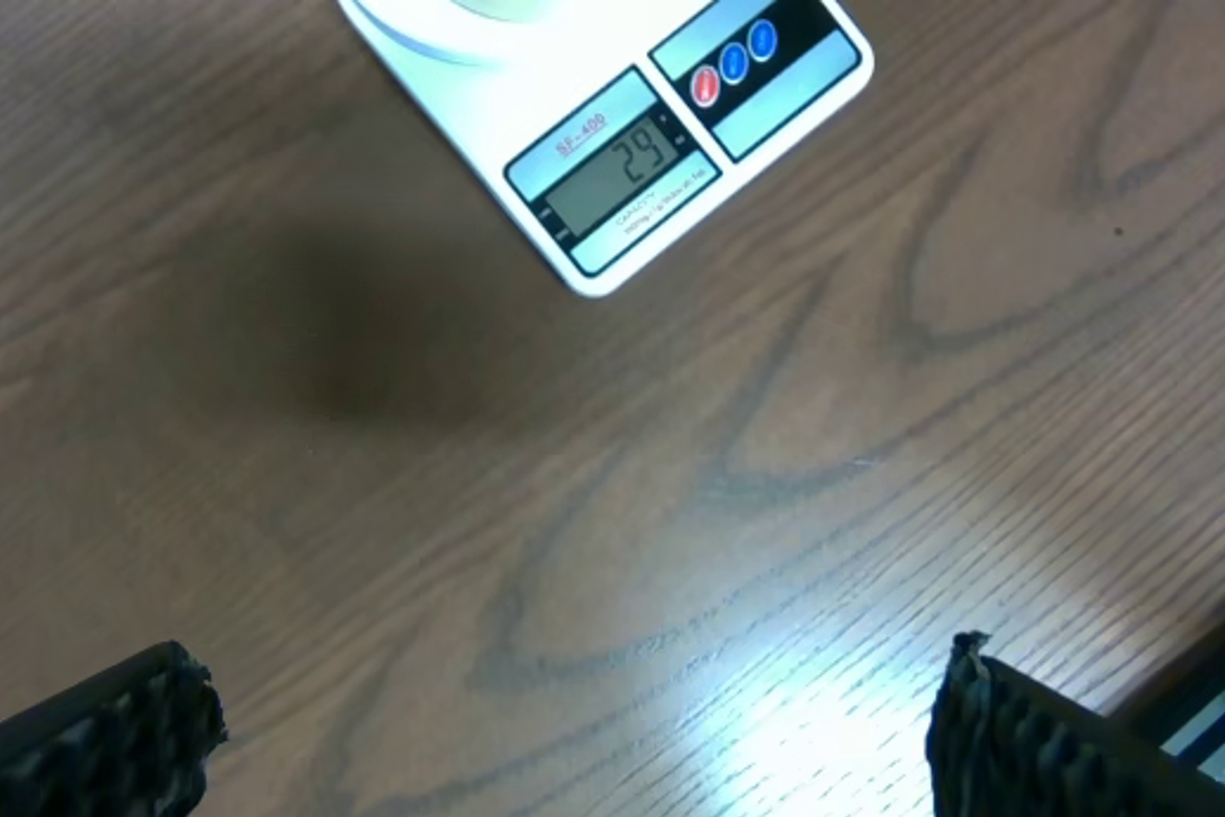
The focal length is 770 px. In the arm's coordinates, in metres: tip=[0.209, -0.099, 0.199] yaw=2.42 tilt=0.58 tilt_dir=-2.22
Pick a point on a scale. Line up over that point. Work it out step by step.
Scale: pixel (614, 107)
Going straight down, the gripper lands at: (599, 576)
Offset right in the image ≈ 0.006 m
Offset up in the image ≈ 0.181 m
Image right, in the arm's axes = (cos(yaw), sin(yaw)) = (cos(2.42), sin(2.42)) = (-0.751, 0.661)
Image up, in the arm's axes = (-sin(yaw), cos(yaw)) = (-0.661, -0.751)
Move = offset right * image right + offset up * image up = 0.006 * (-0.751, 0.661) + 0.181 * (-0.661, -0.751) = (-0.124, -0.132) m
Goal = tip + move = (0.209, -0.099) + (-0.124, -0.132) = (0.085, -0.231) m
Distance to move = sqrt((-0.124)^2 + (-0.132)^2) = 0.181 m
Lined up before the move (within 0.02 m)? 0.181 >= 0.02, so no
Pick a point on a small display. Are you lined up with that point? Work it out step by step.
Small display: pixel (636, 155)
Going straight down, the gripper lands at: (599, 576)
Offset right in the image ≈ 0.014 m
Offset up in the image ≈ 0.163 m
Image right, in the arm's axes = (cos(yaw), sin(yaw)) = (cos(2.42), sin(2.42)) = (-0.751, 0.661)
Image up, in the arm's axes = (-sin(yaw), cos(yaw)) = (-0.661, -0.751)
Move = offset right * image right + offset up * image up = 0.014 * (-0.751, 0.661) + 0.163 * (-0.661, -0.751) = (-0.118, -0.113) m
Goal = tip + move = (0.209, -0.099) + (-0.118, -0.113) = (0.091, -0.212) m
Distance to move = sqrt((-0.118)^2 + (-0.113)^2) = 0.163 m
Lined up (within 0.02 m)? 0.163 >= 0.02, so no
